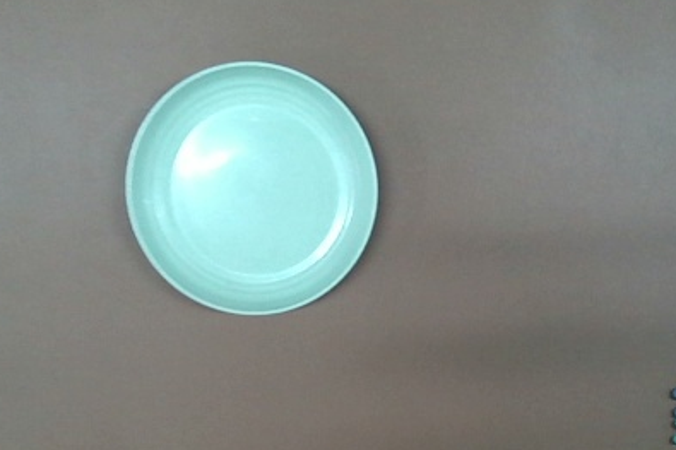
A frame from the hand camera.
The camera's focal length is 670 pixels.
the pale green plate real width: 19.9 centimetres
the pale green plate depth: 54.6 centimetres
